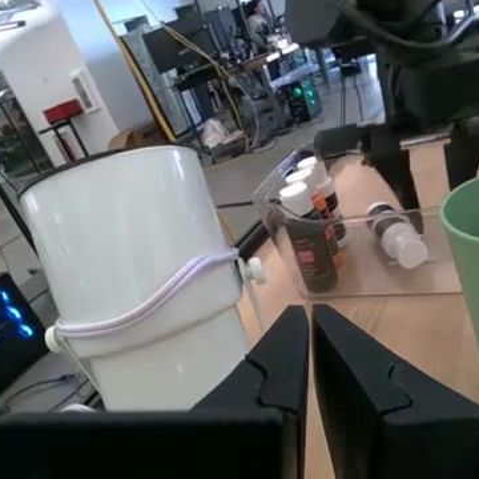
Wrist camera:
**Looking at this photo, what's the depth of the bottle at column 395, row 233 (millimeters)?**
Approx. 328 mm.

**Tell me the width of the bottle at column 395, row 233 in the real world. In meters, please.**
Approx. 0.027 m.

